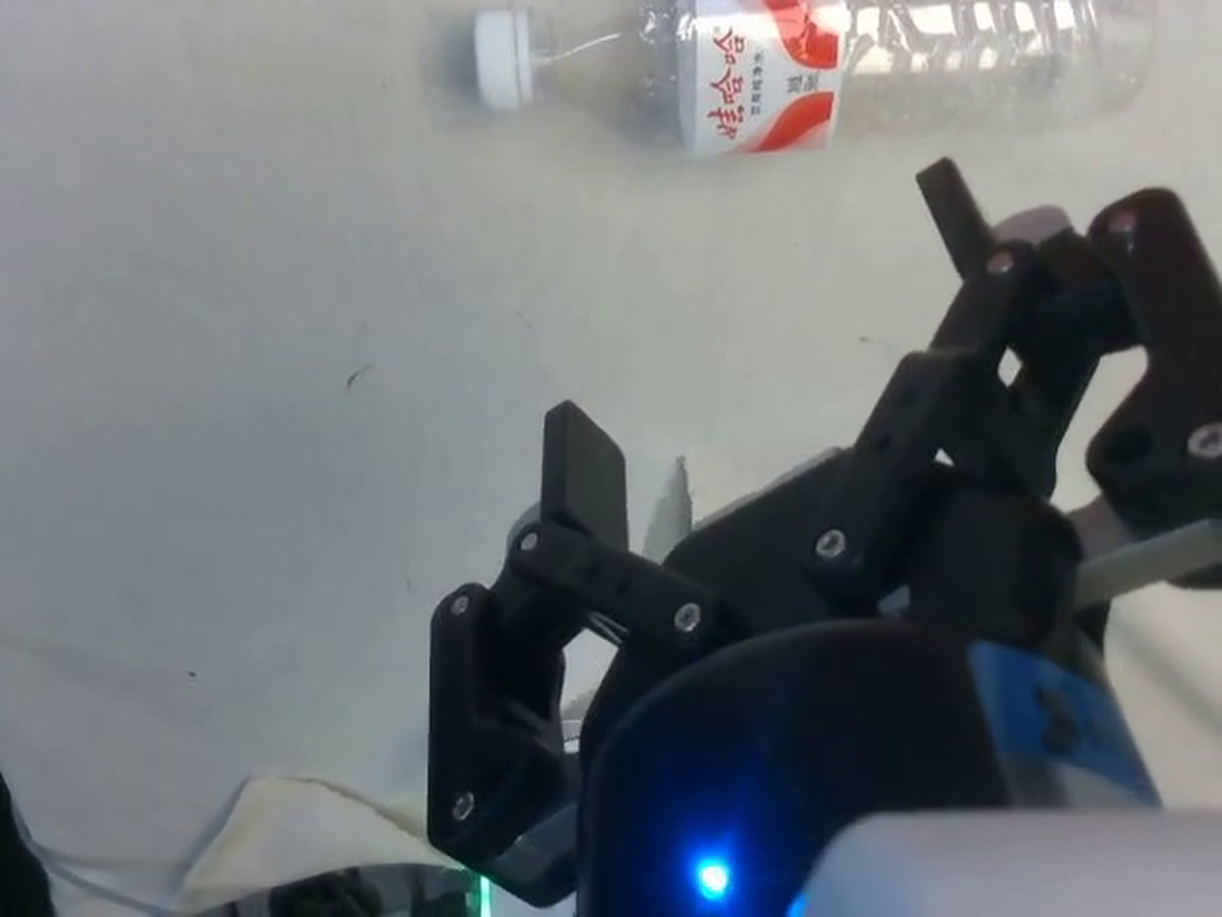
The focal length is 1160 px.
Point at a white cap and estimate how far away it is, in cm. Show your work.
Pixel: (499, 85)
Edges: (477, 61), (530, 59)
Size in pixels = √((530 - 477)² + (61 - 59)²) = 53 px
Actual size ≈ 1.8 cm
Distance = focal length × actual size / size in pixels = 1160 × 1.8 / 53 = 39.4 cm
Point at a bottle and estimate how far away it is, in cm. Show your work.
Pixel: (711, 77)
Edges: (478, 77), (1144, 77)
Size in pixels = 1144 - 478 = 666 px
Actual size ≈ 22.5 cm
Distance = focal length × actual size / size in pixels = 1160 × 22.5 / 666 = 39.2 cm
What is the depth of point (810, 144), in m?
0.404
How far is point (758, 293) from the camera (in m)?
0.504
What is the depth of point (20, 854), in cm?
70.7
